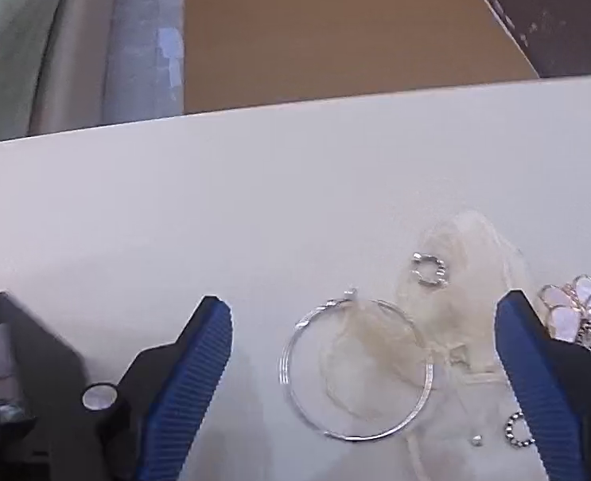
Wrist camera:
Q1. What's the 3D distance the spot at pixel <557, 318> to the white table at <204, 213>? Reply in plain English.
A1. The distance is about 147 mm.

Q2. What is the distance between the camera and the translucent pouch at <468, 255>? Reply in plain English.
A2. 188 mm or so.

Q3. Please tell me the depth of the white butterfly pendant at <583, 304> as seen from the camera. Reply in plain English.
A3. I'd say 177 mm.

